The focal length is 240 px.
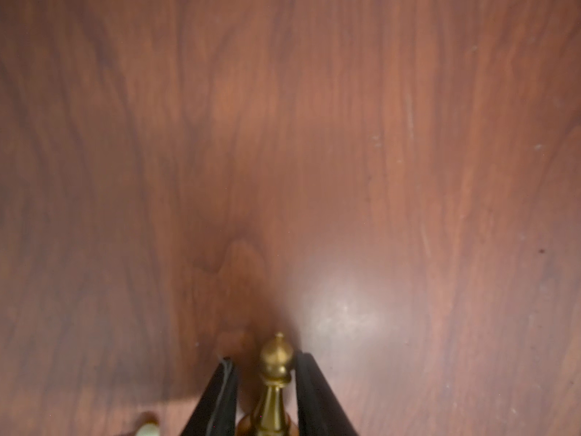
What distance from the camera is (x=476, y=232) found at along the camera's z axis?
11.1 centimetres

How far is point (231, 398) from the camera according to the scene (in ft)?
0.248

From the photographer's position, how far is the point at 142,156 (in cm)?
8.0

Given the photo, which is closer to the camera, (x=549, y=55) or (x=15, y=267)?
(x=15, y=267)

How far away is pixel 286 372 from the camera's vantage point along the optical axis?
0.294ft

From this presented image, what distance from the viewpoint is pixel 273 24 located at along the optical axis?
82mm

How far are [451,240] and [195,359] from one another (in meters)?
0.116

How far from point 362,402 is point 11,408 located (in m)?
0.144

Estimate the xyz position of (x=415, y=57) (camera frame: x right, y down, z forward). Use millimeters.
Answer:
(45, -54, 93)

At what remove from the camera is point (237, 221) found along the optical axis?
0.090 metres

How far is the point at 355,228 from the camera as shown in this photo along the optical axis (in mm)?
99

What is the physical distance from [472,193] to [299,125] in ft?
0.252

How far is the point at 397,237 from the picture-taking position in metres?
0.104

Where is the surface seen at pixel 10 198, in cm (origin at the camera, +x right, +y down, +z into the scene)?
(-9.4, -0.6, 7.4)

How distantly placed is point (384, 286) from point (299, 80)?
8.3 cm

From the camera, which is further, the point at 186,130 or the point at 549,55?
the point at 549,55

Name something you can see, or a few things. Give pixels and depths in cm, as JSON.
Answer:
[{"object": "small brass pawn", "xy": [276, 359], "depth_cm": 8.9}]
